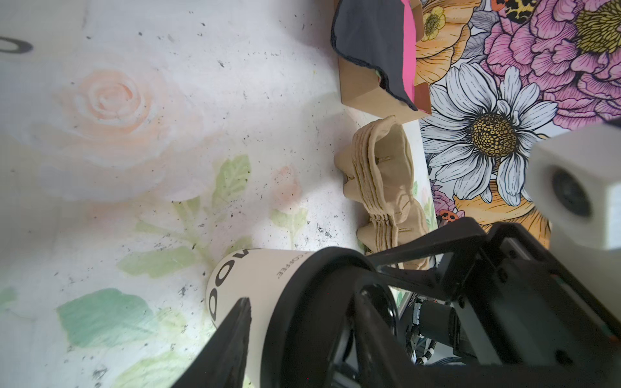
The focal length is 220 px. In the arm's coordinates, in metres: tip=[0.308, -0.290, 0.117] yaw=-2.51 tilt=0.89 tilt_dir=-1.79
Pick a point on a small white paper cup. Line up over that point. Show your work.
Small white paper cup: at (255, 278)
Going straight down, the gripper lands at: (304, 311)
Error right in the image ≈ 0.000 m
Error up in the image ≈ 0.003 m
Image right, in the arm's axes = (cos(yaw), sin(yaw)) = (cos(-2.51), sin(-2.51)) = (-0.807, -0.590)
Image up, in the arm's axes = (-sin(yaw), cos(yaw)) = (0.590, -0.807)
Move = error right × image right + error up × image up = 0.000 × (-0.807, -0.590) + 0.003 × (0.590, -0.807) = (0.002, -0.002) m
Target = tip + move = (0.308, -0.290) + (0.002, -0.002) = (0.310, -0.292) m
Length of the move = √(0.002² + (-0.002)²) = 0.003 m
Lined up before moving (within 0.02 m)? 0.003 < 0.02, so yes
